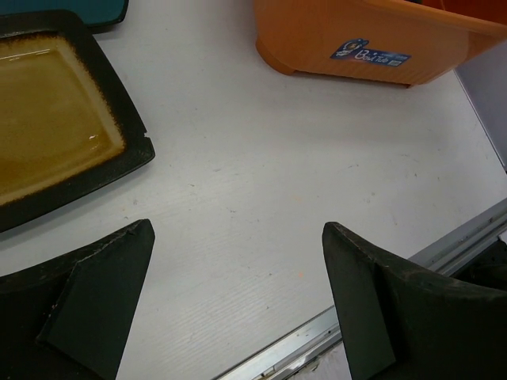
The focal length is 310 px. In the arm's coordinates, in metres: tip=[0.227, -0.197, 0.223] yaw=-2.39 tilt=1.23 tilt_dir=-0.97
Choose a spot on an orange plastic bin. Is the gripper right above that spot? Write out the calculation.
Orange plastic bin: at (397, 41)
Going straight down, the gripper lands at: (170, 263)
Gap right in the image ≈ 0.230 m
Gap up in the image ≈ 0.262 m
Image right, in the arm's axes = (cos(yaw), sin(yaw)) = (cos(-2.39), sin(-2.39)) = (-0.731, -0.683)
Image up, in the arm's axes = (-sin(yaw), cos(yaw)) = (0.683, -0.731)
Move = gap right * image right + gap up * image up = 0.230 * (-0.731, -0.683) + 0.262 * (0.683, -0.731) = (0.011, -0.349) m
Target = tip + move = (0.227, -0.197) + (0.011, -0.349) = (0.238, -0.546) m
Distance to move = sqrt(0.011^2 + (-0.349)^2) = 0.349 m
Lined up (within 0.02 m)? 0.349 >= 0.02, so no
